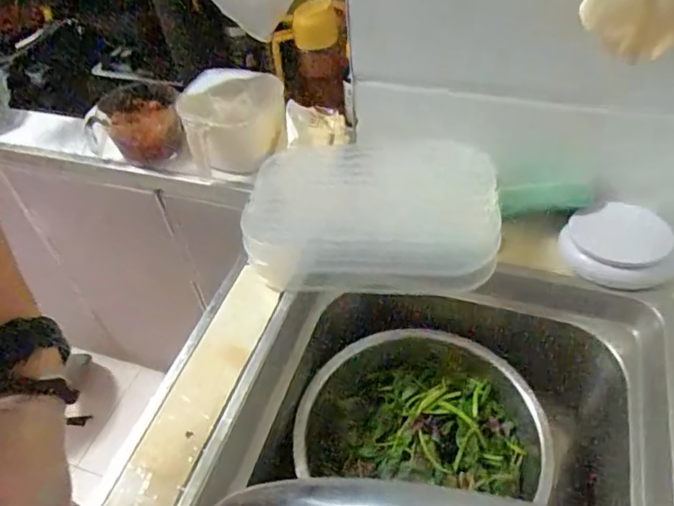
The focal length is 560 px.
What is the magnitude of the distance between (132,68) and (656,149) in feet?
2.84

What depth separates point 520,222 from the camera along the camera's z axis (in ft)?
2.27

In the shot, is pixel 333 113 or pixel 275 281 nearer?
pixel 275 281

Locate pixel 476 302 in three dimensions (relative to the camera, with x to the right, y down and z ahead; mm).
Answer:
(170, 61, 680)

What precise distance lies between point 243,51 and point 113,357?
1.01 m

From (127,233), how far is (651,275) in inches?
47.68

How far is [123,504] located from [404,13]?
675mm

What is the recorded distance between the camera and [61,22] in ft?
3.33

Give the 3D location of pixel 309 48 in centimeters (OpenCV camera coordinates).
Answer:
(-3.9, -29.5, 80.3)

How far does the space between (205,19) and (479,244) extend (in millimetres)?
590

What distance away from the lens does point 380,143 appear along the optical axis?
2.501ft

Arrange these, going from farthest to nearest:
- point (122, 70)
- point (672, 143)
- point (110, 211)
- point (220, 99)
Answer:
point (110, 211), point (122, 70), point (220, 99), point (672, 143)

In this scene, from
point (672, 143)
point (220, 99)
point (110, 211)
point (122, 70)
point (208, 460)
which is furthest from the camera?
point (110, 211)

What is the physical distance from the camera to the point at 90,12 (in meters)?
0.99

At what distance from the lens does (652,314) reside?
0.60 metres

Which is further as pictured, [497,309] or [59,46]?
[59,46]

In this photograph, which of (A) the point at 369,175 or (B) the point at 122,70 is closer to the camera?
(A) the point at 369,175

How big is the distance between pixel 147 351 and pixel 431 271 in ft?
3.78

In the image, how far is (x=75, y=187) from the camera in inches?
53.75

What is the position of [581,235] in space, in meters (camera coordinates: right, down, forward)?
(0.293, -0.021, 0.667)

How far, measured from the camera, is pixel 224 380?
575 mm

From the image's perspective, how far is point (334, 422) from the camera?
0.67 meters

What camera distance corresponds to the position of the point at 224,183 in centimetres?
81.6
